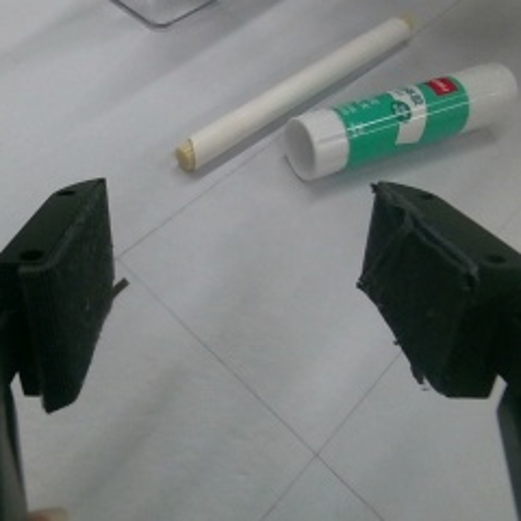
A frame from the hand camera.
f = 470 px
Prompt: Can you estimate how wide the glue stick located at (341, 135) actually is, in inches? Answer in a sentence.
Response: The physical width of the glue stick located at (341, 135) comes out to 0.9 inches.

